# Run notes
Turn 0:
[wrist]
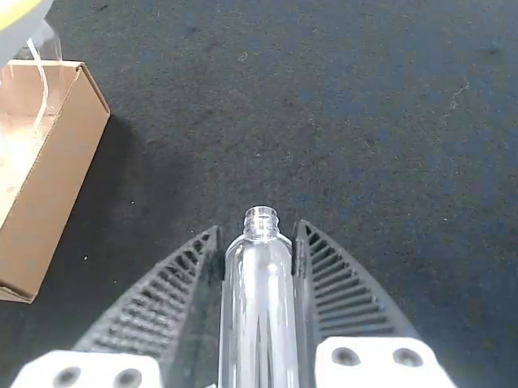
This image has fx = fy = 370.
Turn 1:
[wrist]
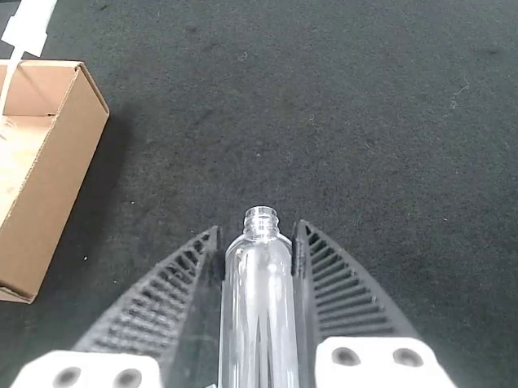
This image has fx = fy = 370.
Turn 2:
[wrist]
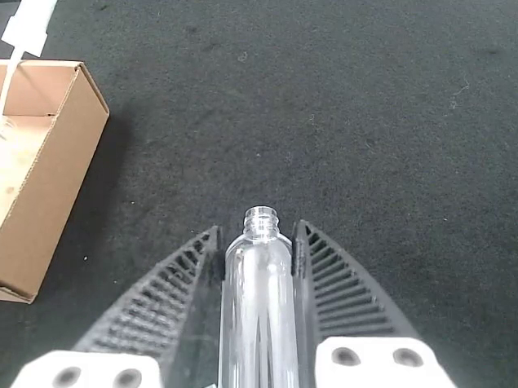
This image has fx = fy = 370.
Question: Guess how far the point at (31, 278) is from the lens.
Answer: about 22.2 centimetres

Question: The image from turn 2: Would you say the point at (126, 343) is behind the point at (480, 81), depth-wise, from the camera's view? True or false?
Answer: false

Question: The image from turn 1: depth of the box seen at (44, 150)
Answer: about 22.5 centimetres

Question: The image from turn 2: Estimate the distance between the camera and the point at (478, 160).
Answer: about 24.4 centimetres

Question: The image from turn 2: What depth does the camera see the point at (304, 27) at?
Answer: about 33.7 centimetres

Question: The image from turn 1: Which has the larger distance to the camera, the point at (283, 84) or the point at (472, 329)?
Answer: the point at (283, 84)

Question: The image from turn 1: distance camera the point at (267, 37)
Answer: about 33.5 centimetres

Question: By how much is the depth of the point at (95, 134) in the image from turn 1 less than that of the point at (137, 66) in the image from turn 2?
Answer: 4.9 centimetres

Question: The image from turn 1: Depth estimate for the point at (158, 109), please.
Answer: about 30.2 centimetres

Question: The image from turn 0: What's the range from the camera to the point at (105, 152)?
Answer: about 28.4 centimetres

